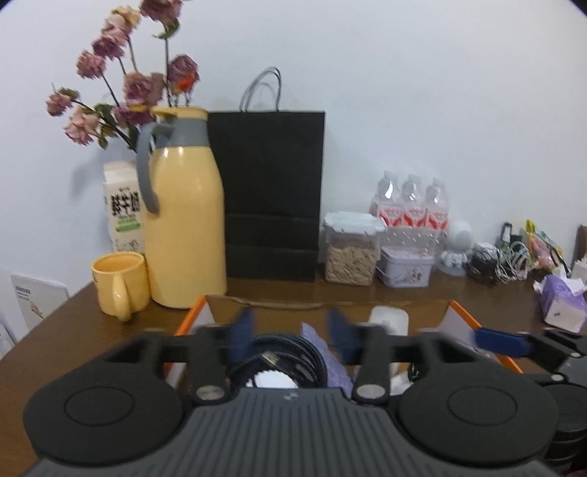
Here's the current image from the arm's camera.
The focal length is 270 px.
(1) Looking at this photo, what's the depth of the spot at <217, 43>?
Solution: 49.4 cm
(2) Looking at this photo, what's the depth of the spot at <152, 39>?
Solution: 47.7 cm
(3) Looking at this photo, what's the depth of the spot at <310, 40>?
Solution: 49.4 cm
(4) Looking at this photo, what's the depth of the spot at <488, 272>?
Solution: 55.7 cm
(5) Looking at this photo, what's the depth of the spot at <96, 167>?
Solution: 57.7 cm
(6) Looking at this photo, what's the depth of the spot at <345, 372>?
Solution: 26.3 cm
